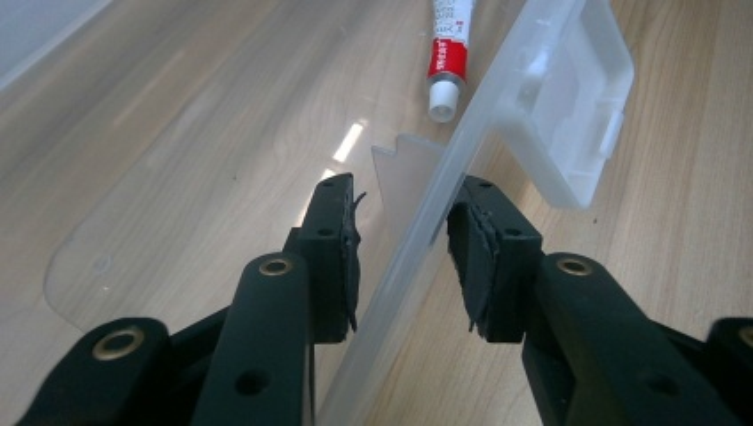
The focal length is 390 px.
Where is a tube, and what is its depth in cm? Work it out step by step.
Pixel: (446, 38)
Edges: (433, 59), (466, 62)
Apparent size = √((466 − 433)² + (62 − 59)²) = 33 px
Physical size ≈ 1.8 cm
Distance from the camera = focal length × physical size ÷ apparent size = 390 × 1.8 ÷ 33 = 21.3 cm
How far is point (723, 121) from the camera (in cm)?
19.5
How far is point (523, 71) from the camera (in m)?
0.094
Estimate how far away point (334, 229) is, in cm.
7.8
